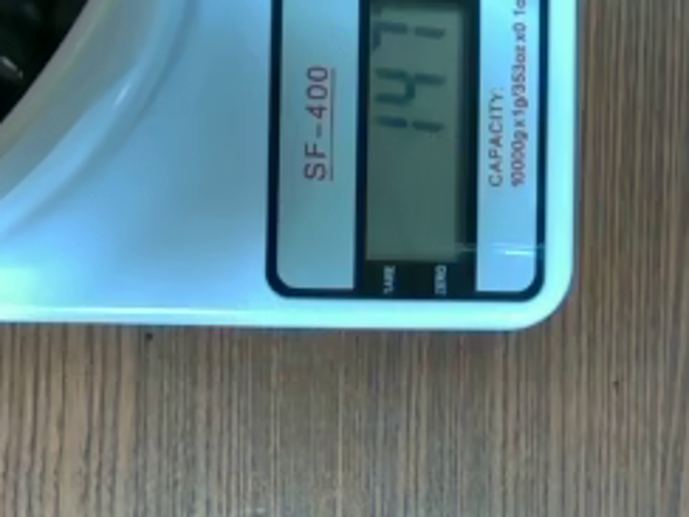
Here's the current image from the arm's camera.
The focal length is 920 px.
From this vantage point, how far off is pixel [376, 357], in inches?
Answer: 7.9 inches
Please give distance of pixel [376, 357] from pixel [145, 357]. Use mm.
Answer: 50 millimeters
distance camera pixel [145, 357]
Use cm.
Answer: 19.9 centimeters
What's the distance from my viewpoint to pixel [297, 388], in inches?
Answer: 7.8 inches
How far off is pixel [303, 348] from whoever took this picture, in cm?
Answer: 19.9 centimeters
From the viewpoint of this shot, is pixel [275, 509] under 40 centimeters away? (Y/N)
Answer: Y
